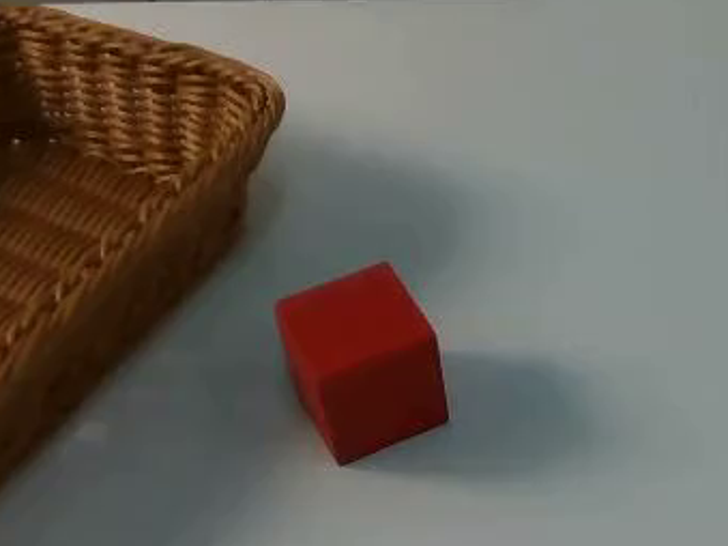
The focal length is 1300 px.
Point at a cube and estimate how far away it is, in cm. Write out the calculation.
Location: (361, 362)
Edges: (333, 280), (397, 442)
Size in the image = sqrt((397 - 333)^2 + (442 - 280)^2) = 174 px
Real size: about 6.7 cm
Depth = focal length * real size / size in the image = 1300 * 6.7 / 174 = 50.1 cm
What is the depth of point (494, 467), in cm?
50.8
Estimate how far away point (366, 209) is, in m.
0.619
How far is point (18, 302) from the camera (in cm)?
57.9
